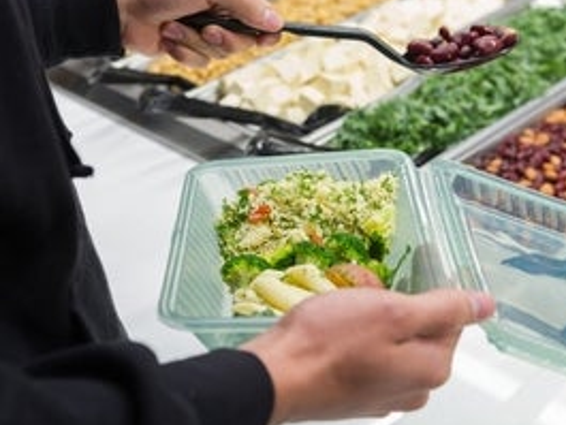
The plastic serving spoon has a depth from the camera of 1.40 m.
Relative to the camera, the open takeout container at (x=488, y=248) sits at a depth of 1.18 m.
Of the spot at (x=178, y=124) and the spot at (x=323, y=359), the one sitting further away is the spot at (x=178, y=124).
